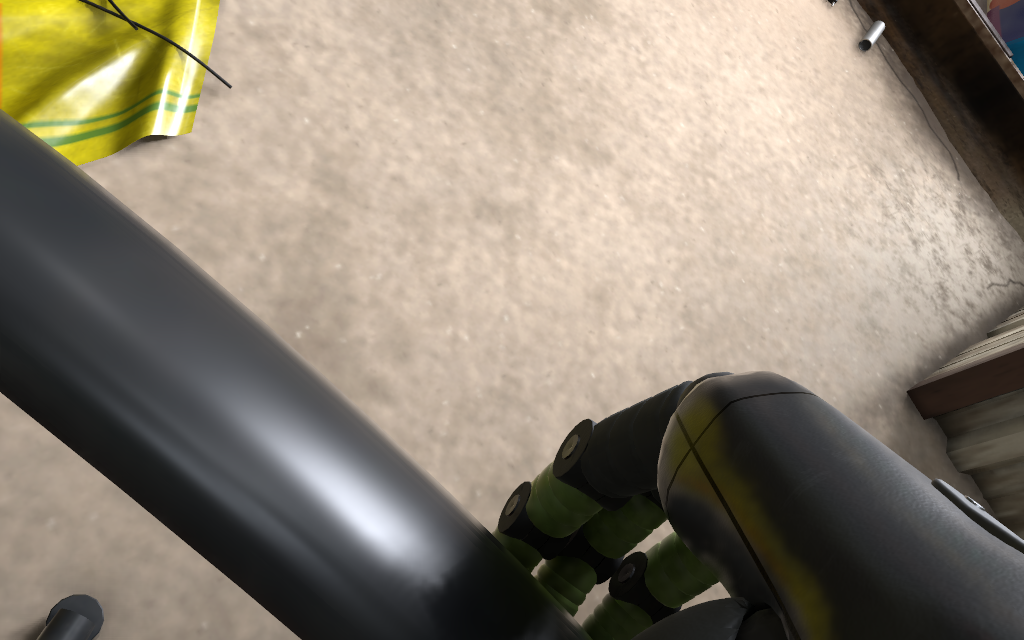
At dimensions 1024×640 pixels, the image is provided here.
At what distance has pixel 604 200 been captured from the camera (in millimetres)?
1129

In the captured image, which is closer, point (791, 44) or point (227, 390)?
point (227, 390)

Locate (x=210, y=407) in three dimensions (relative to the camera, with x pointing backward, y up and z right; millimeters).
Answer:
(-133, -15, -51)

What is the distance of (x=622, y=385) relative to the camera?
1011 mm

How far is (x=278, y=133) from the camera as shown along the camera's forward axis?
93.2 centimetres

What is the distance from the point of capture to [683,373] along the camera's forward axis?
1065 mm

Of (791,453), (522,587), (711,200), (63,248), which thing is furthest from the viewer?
(711,200)

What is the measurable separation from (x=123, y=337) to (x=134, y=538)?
0.661m

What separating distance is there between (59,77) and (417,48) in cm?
44.9

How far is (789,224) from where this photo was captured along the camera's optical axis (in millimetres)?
1297

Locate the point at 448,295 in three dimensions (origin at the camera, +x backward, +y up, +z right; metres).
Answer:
(-0.948, 0.030, -0.077)

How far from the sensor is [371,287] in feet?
2.972

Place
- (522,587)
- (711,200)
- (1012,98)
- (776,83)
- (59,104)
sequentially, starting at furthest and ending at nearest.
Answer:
(1012,98) → (776,83) → (711,200) → (59,104) → (522,587)

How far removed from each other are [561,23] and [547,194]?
337 millimetres

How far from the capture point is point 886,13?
1716mm

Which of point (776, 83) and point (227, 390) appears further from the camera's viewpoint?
point (776, 83)

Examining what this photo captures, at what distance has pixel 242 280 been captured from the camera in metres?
0.840

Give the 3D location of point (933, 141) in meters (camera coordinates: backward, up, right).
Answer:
(-1.618, 0.369, 0.871)

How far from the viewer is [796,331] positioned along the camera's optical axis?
1.200m

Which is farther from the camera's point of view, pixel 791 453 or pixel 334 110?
pixel 334 110

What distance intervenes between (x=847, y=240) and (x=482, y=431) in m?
0.808

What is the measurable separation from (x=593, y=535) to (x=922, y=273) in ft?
4.657

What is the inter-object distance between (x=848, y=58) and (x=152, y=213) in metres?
1.382
